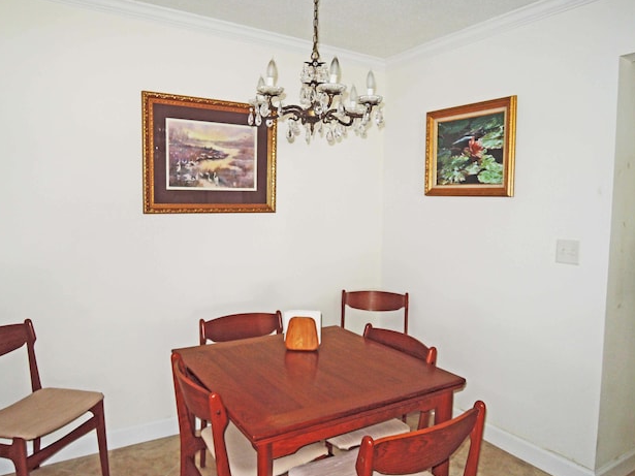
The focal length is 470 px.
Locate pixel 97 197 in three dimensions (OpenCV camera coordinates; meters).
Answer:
(-1.20, -0.22, 2.56)

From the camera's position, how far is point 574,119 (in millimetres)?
2356

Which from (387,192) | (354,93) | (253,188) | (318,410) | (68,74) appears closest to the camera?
(318,410)

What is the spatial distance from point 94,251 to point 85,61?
1.02 meters

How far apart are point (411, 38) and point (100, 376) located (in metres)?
2.78

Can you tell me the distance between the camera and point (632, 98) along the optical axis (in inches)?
88.9

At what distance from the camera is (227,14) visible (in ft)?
8.81

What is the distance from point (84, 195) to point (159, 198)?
39cm

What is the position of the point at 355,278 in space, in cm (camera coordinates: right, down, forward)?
(29, 30, 352)

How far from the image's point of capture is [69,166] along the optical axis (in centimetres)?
248

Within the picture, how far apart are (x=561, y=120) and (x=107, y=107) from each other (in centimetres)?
241

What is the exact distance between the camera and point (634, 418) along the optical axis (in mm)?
2531

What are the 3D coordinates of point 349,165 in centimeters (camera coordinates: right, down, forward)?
(24, -53, 344)

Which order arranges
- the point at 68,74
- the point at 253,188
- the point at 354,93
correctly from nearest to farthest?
the point at 354,93 < the point at 68,74 < the point at 253,188

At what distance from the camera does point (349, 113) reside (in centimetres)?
190

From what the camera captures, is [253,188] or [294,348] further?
[253,188]

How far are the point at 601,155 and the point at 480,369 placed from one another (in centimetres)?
141

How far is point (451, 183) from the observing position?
302 centimetres

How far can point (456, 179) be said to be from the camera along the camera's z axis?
299cm

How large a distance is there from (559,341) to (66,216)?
2.68 metres

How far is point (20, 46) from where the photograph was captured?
2332 millimetres

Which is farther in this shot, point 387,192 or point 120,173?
point 387,192

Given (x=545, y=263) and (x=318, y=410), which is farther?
(x=545, y=263)
